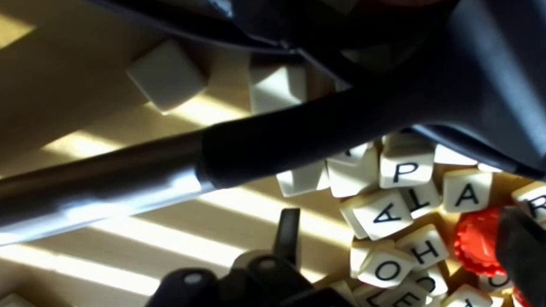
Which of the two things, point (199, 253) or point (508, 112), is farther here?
point (199, 253)

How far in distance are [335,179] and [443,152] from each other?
0.133 ft

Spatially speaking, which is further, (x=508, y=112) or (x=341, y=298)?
(x=508, y=112)

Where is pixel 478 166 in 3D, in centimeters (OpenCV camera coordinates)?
(7.9, 0.5, 16.4)

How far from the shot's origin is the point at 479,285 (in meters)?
0.191

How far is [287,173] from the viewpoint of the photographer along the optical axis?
161mm

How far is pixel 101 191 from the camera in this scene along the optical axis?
0.129 metres

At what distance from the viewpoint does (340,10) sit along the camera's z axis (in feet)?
0.440

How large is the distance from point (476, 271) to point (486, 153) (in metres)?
0.065

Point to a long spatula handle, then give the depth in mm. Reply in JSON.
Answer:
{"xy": [305, 140], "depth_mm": 120}

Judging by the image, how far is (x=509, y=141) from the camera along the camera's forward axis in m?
0.135

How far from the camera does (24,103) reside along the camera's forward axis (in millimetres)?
154

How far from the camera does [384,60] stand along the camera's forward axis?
14.1 cm

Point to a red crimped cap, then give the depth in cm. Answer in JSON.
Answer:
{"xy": [476, 242], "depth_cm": 17.5}

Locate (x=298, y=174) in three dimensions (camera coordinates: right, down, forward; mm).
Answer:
(9, 8, 161)

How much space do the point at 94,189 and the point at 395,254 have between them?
0.115 m

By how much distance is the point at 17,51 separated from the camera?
146mm

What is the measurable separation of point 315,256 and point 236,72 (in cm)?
8.7

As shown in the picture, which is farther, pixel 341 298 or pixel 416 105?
pixel 416 105
